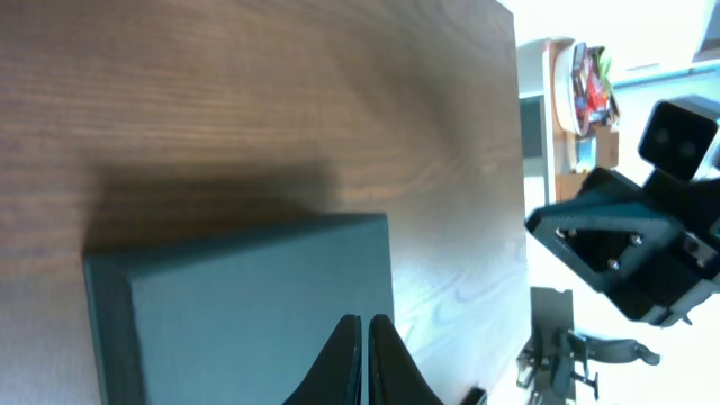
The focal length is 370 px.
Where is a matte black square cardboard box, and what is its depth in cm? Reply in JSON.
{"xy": [218, 309], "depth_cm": 20.2}
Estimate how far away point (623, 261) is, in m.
0.235
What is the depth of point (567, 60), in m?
1.069
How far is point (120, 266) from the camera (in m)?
0.180
